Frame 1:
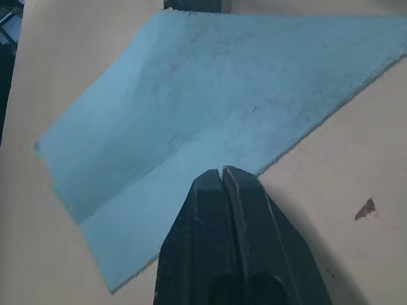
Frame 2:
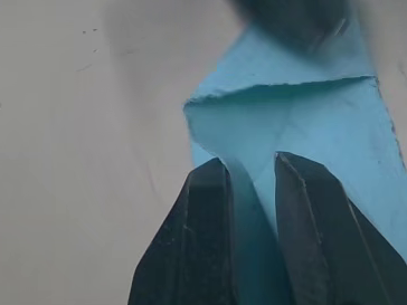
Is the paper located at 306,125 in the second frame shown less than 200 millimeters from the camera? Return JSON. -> {"estimate": true}
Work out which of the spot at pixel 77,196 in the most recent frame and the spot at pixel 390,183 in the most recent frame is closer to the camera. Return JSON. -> {"estimate": "spot at pixel 390,183 in the most recent frame"}
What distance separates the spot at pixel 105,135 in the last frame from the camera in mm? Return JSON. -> {"estimate_mm": 132}
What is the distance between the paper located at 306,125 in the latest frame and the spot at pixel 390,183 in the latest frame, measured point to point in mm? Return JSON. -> {"estimate_mm": 24}
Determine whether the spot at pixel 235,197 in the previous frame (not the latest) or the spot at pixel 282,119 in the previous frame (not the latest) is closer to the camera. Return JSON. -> {"estimate": "spot at pixel 235,197 in the previous frame (not the latest)"}
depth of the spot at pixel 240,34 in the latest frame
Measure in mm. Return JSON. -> {"estimate_mm": 127}
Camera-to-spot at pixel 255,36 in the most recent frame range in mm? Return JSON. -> {"estimate_mm": 124}
